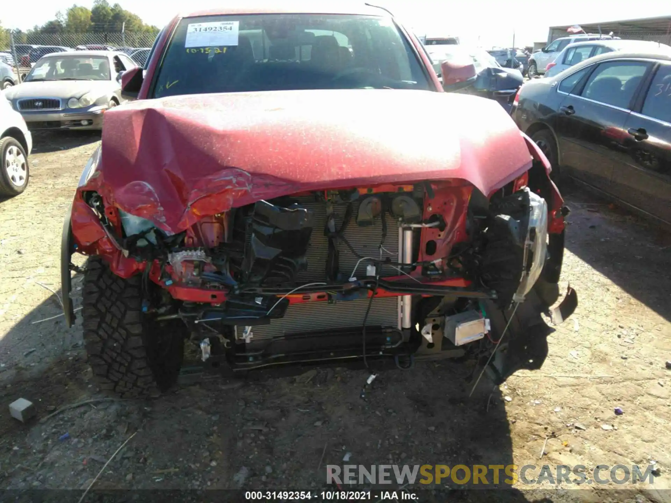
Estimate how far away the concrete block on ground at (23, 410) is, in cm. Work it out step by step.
Endpoints: (9, 410), (35, 410)
Physical size ≈ 13.7 cm
Size in pixels = 35 - 9 = 26 px
Focal length ≈ 500 px
Distance = focal length × physical size / size in pixels = 500 × 13.7 / 26 = 263.5 cm
